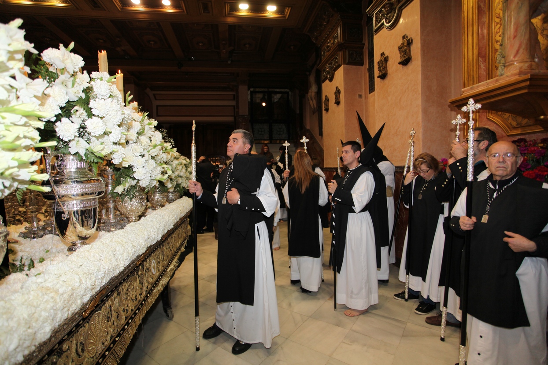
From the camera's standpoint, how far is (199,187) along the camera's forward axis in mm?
2598

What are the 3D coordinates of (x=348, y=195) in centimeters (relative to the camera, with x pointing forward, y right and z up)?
(309, 83, -14)

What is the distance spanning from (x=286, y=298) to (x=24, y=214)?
2.93m

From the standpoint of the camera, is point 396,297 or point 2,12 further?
point 2,12

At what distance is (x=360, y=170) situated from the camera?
10.6 feet

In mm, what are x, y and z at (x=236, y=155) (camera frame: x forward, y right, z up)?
(2543, -339, 245)

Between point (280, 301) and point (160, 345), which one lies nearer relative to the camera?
point (160, 345)

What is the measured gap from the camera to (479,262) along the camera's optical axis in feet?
6.93

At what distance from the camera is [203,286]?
4.14 metres

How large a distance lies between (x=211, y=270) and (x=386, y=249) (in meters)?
2.85

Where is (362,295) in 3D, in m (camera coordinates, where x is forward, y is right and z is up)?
(3.18, 1.01, -1.28)

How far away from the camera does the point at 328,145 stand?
838 cm

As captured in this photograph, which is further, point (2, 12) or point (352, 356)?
point (2, 12)

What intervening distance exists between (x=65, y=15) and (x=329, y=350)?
1049 cm

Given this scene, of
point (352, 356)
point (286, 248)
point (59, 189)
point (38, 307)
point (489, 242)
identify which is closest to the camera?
point (38, 307)

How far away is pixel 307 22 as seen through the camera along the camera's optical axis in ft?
27.7

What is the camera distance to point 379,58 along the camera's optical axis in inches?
219

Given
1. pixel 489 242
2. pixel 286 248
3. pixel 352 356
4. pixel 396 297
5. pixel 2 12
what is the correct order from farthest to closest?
pixel 2 12 → pixel 286 248 → pixel 396 297 → pixel 352 356 → pixel 489 242

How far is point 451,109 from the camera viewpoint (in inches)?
176

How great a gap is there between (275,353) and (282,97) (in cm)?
1360

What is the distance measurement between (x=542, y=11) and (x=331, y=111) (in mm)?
5397

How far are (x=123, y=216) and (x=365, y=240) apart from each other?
2.49m

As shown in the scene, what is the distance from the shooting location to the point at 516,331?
2025 mm
